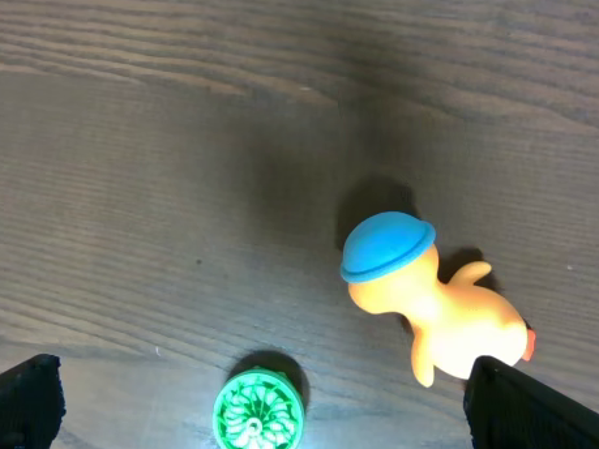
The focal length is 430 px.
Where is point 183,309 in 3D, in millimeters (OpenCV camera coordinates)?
(-75, 55, 266)

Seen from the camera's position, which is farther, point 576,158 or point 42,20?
point 42,20

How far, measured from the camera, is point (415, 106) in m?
0.281

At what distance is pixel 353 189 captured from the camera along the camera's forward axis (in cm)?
27.4

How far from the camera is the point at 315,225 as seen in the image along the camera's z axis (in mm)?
272

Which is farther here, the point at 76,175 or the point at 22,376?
the point at 76,175

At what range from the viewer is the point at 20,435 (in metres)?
0.076

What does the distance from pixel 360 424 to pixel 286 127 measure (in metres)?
0.190

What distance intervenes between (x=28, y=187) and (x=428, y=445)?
309mm

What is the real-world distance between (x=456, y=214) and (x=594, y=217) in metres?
0.079

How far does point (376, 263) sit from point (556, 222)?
12.7 centimetres

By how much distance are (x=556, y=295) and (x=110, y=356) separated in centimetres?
27.5

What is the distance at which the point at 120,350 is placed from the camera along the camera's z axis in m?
0.263

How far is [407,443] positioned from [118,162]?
0.255 m

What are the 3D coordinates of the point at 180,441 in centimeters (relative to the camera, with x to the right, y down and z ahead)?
(-7.3, 13.4, 25.3)

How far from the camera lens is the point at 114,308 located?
267 millimetres

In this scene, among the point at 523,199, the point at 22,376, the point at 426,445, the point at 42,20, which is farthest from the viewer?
the point at 42,20

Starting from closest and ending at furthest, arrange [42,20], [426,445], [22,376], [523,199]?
[22,376], [426,445], [523,199], [42,20]

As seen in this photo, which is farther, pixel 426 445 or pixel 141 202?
pixel 141 202

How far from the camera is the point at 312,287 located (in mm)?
266

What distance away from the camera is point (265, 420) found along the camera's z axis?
22.9 centimetres

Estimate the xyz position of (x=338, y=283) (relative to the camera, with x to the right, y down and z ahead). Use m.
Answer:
(0.023, 0.037, 0.265)

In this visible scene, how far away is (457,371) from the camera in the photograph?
0.226 m
